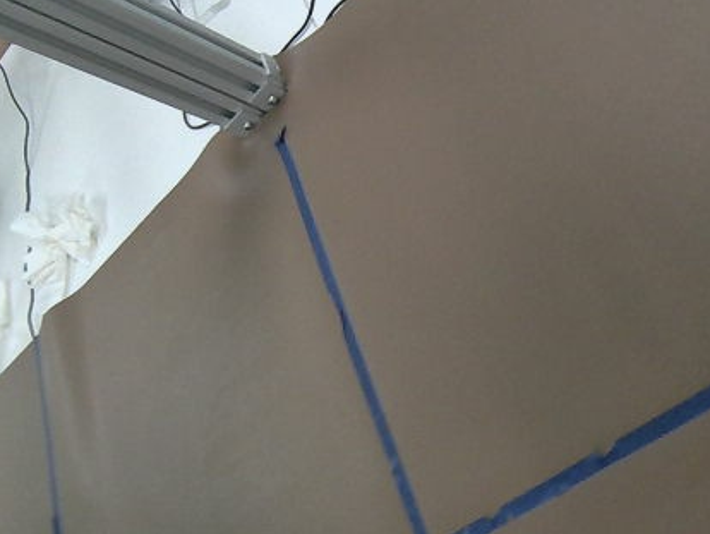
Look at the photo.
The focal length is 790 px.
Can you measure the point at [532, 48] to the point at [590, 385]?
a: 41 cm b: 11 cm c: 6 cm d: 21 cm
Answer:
d
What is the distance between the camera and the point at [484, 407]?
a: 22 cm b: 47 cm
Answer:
b
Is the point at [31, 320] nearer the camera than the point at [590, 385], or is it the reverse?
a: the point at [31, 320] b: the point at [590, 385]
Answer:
b
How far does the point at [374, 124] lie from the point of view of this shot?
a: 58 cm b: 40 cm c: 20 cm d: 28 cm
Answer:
a
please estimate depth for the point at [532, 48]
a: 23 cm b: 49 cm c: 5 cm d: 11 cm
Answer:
b
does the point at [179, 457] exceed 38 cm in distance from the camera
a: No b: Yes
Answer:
b
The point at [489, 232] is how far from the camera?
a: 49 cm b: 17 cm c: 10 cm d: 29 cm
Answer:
a
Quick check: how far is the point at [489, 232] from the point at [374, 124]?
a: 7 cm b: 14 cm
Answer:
b
